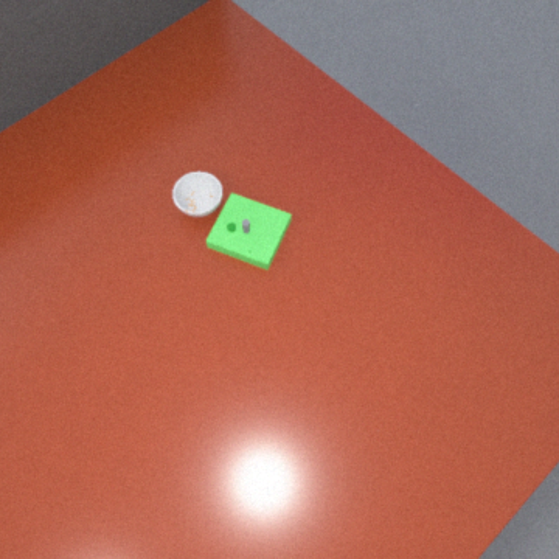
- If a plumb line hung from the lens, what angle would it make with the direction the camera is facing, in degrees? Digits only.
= 24
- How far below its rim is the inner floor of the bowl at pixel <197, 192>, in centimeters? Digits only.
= 3.7
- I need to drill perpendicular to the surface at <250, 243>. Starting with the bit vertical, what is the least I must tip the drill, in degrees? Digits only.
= 0
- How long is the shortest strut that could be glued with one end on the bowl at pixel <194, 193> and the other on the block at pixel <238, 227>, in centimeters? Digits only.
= 1.0
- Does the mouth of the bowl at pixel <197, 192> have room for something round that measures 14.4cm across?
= no
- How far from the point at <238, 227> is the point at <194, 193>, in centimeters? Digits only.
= 11.6
